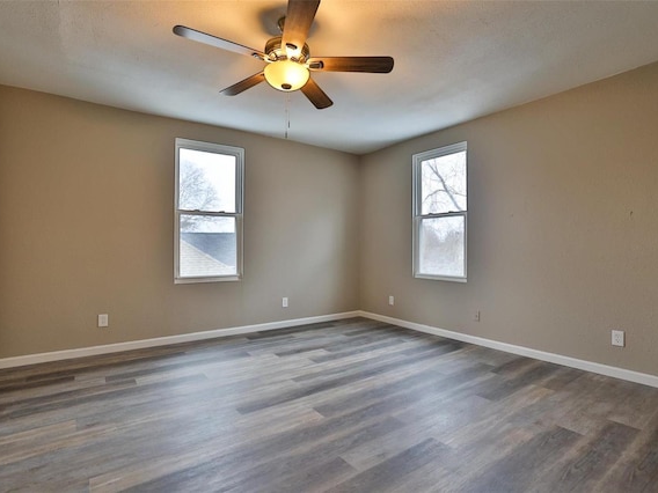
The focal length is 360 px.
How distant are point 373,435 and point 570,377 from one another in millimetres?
1990

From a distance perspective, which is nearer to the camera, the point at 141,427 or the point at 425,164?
the point at 141,427

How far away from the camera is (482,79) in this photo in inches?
120

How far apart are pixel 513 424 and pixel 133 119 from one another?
4.36 metres

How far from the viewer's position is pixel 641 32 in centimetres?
241

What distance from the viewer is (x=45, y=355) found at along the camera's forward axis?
11.0 ft

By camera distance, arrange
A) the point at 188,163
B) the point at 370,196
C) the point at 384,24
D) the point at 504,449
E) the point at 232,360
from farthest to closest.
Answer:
the point at 370,196, the point at 188,163, the point at 232,360, the point at 384,24, the point at 504,449

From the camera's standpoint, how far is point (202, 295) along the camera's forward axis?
4.24 m

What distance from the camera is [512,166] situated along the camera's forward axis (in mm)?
3737

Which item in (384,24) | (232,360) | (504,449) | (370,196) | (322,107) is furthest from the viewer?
(370,196)

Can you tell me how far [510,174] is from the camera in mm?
3756

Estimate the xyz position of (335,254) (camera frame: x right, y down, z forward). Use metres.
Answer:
(0.10, 0.11, 5.42)

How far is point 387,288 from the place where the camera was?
5.22 m

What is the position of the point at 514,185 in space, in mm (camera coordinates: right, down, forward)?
(1927, -630, 3719)

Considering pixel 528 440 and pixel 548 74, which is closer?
pixel 528 440

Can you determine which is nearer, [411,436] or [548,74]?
[411,436]

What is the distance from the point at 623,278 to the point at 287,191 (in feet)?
12.2

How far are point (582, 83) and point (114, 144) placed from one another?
4502 mm

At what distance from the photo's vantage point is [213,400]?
2.56m

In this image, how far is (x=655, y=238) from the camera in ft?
9.29

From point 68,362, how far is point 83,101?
254cm

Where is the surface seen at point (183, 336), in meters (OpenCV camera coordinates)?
(-1.66, 1.03, 4.09)

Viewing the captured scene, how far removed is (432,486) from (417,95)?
3.10 metres
